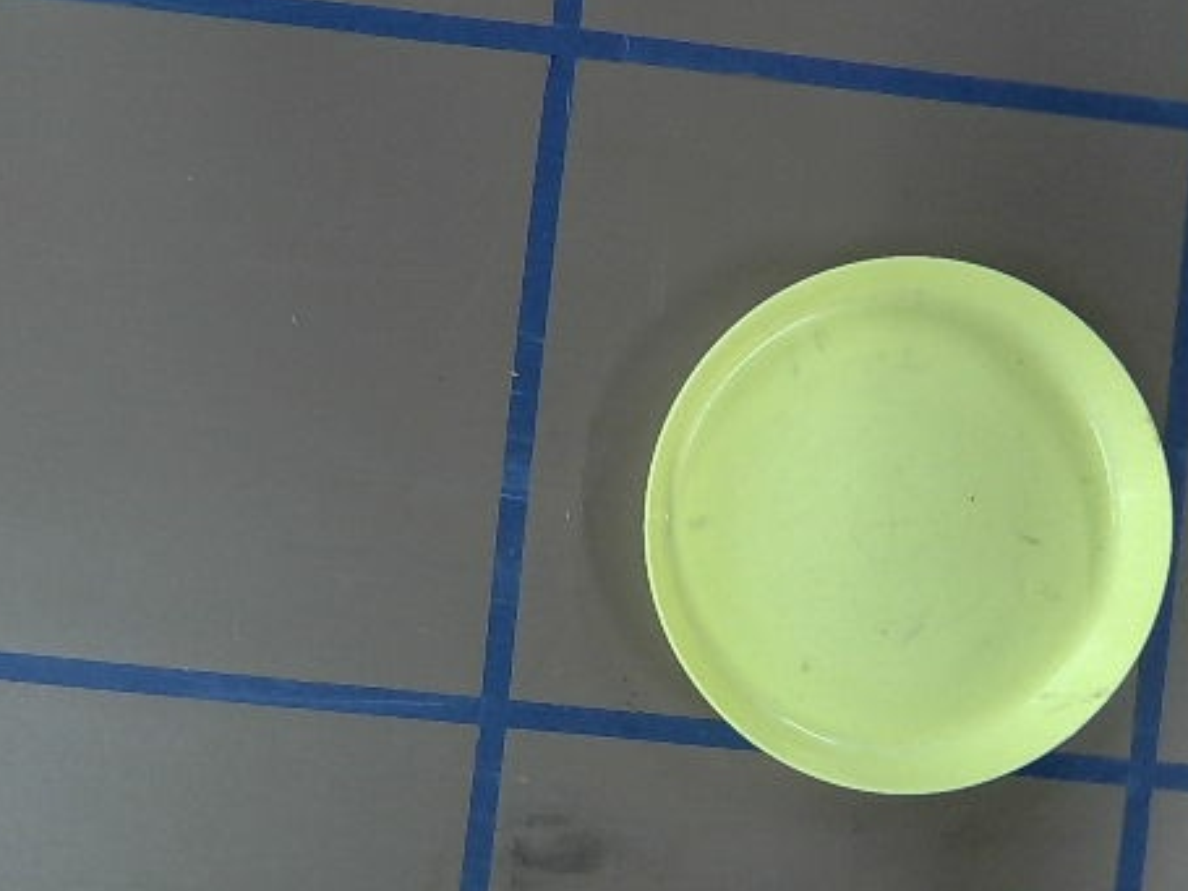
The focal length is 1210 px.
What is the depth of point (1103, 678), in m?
0.422
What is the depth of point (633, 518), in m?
0.427
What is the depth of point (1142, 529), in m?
0.422
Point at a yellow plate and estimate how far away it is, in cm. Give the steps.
Pixel: (912, 523)
Opposite edges: (907, 257), (907, 795)
Size in the image = 795 - 257 = 538 px
True size ≈ 18.6 cm
Distance from the camera = focal length · true size / size in the image = 1210 · 18.6 / 538 = 41.8 cm
